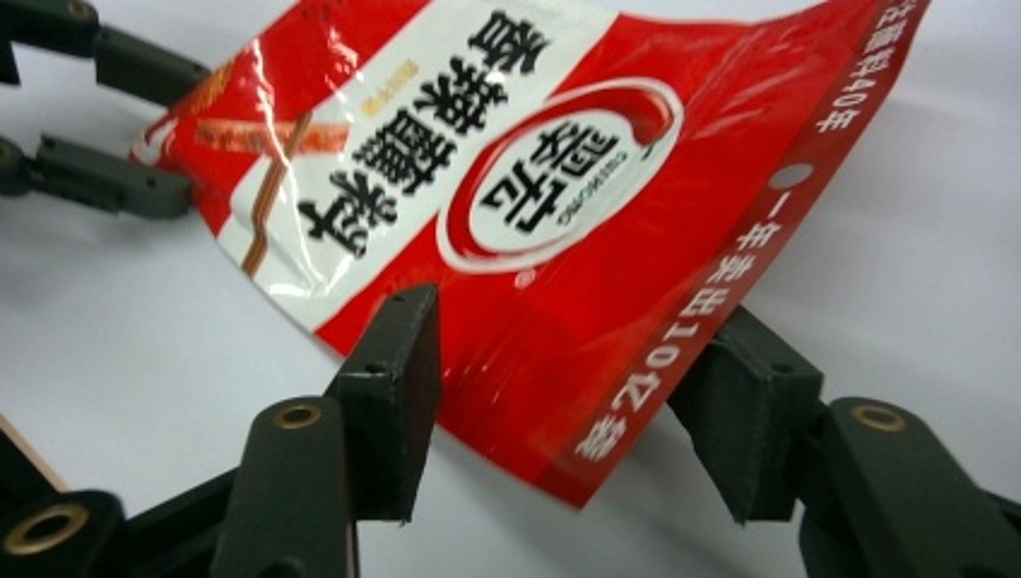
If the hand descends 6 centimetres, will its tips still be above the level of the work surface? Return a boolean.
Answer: False.
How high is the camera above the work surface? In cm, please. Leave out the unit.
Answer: 12.8
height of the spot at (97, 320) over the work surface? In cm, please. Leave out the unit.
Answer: 0.0
